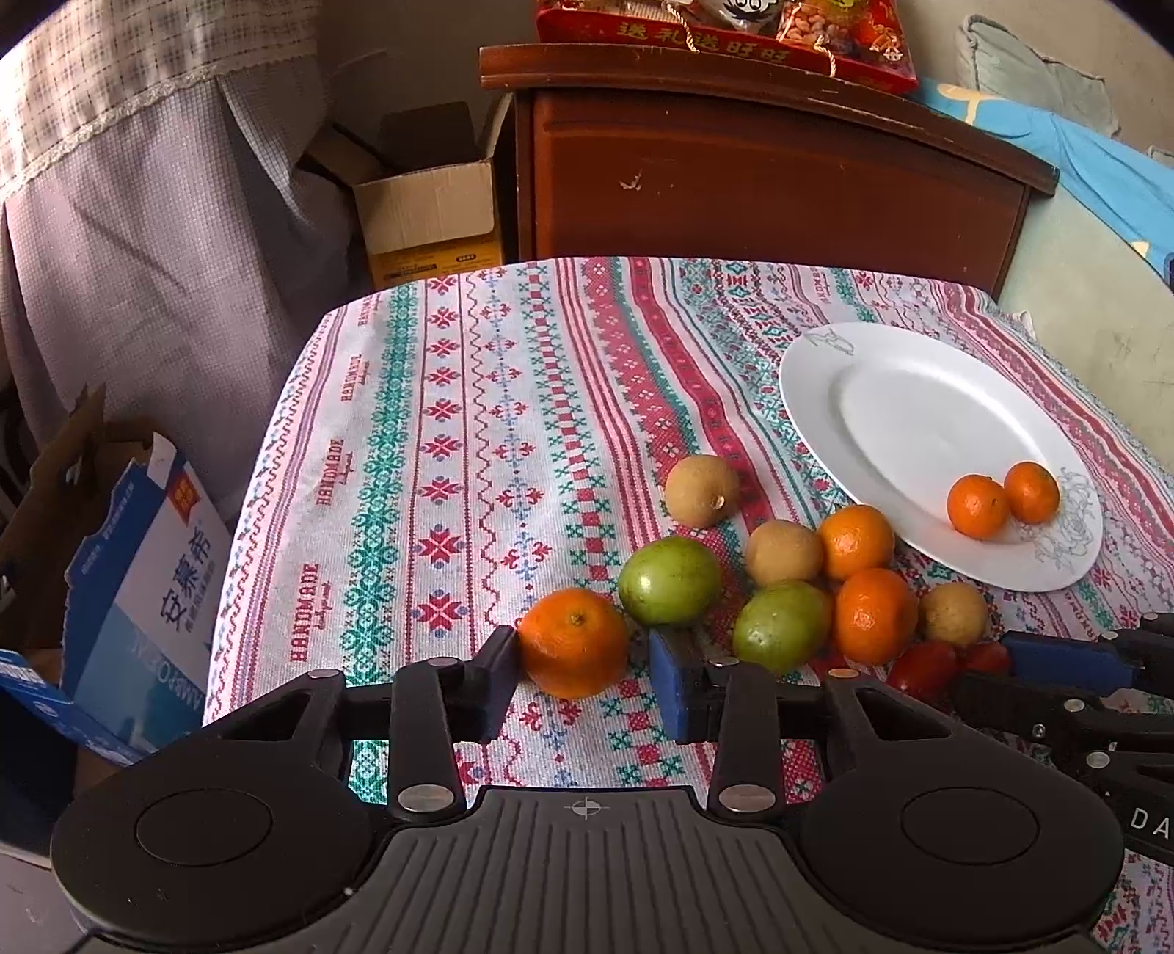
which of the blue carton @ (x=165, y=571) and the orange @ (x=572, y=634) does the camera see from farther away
blue carton
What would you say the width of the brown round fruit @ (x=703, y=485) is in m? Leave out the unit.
0.03
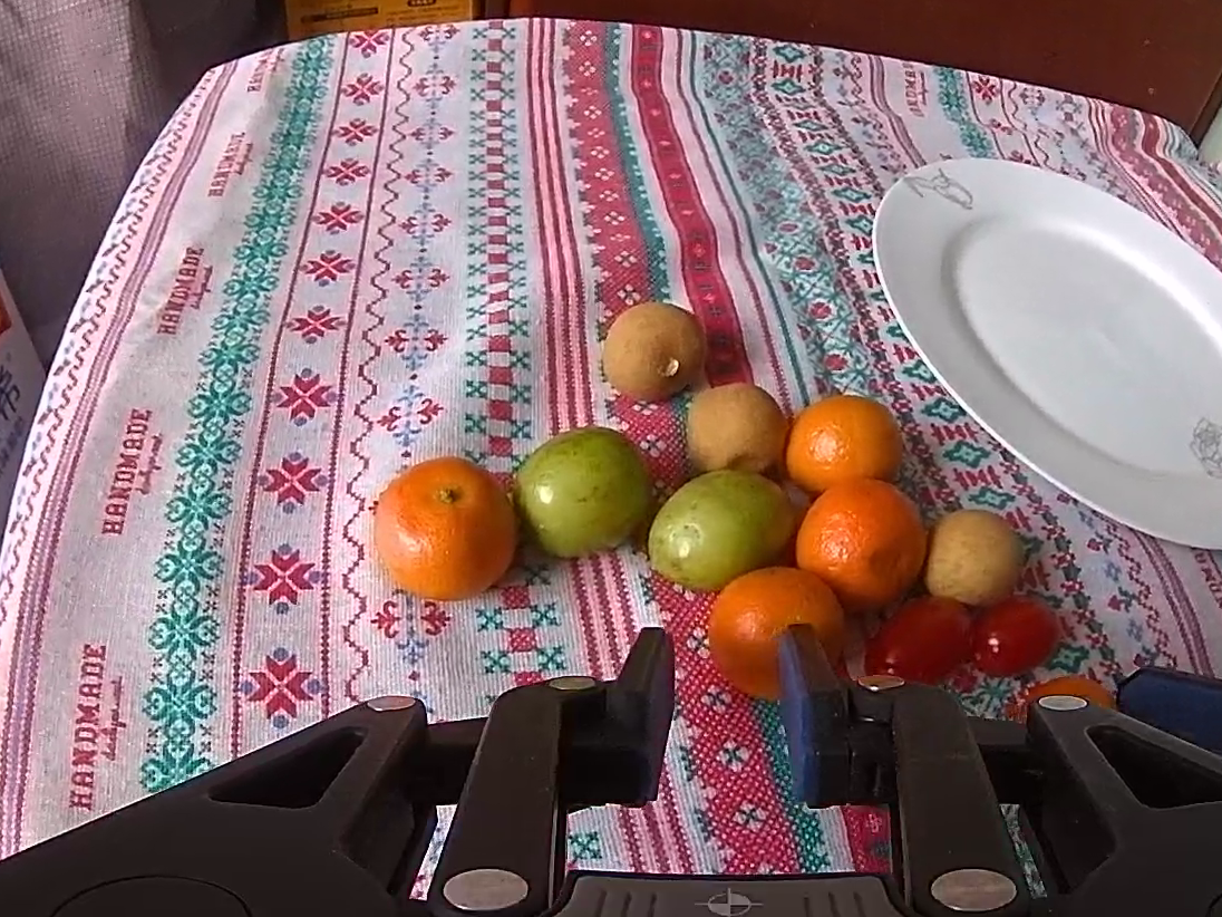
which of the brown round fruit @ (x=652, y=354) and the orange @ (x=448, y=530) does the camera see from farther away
brown round fruit
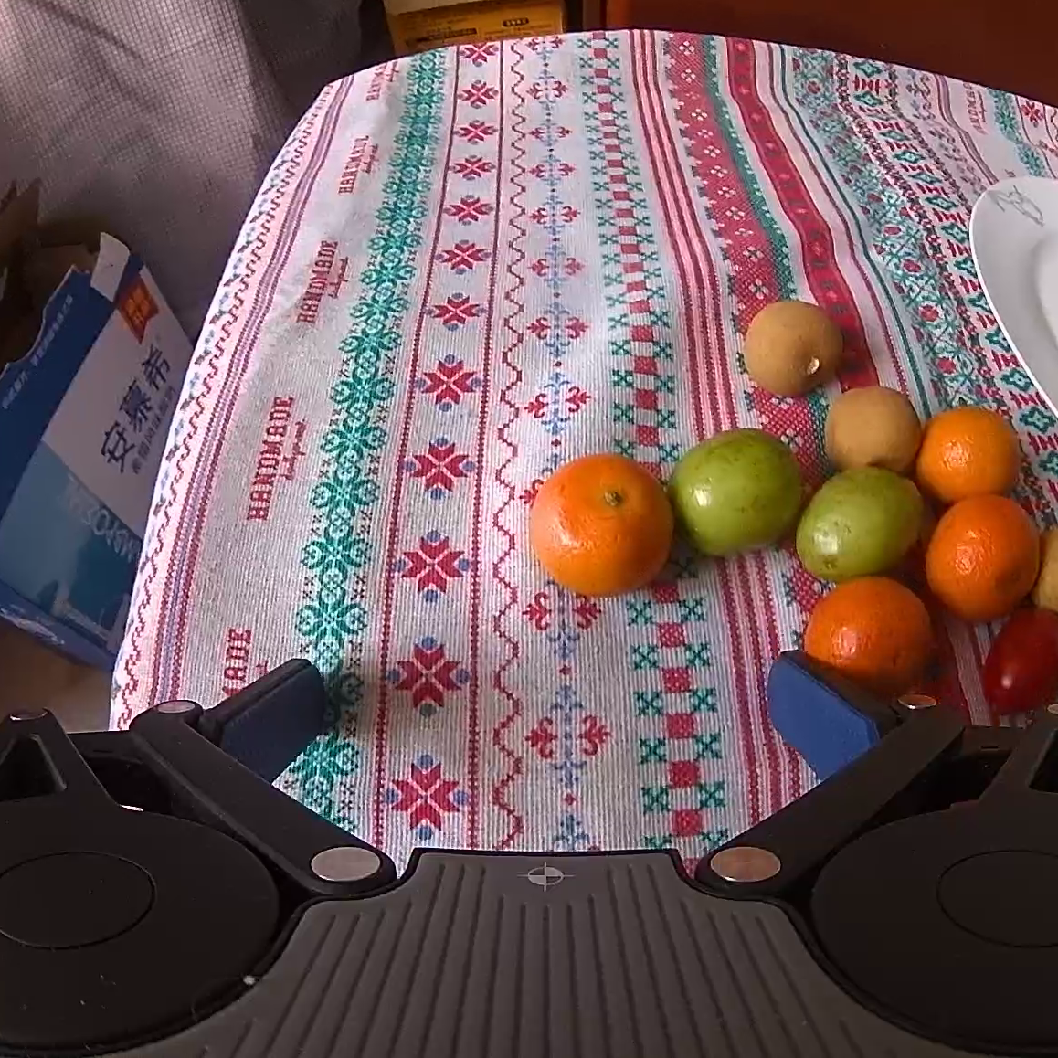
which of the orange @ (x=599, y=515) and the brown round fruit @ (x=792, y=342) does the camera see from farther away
brown round fruit
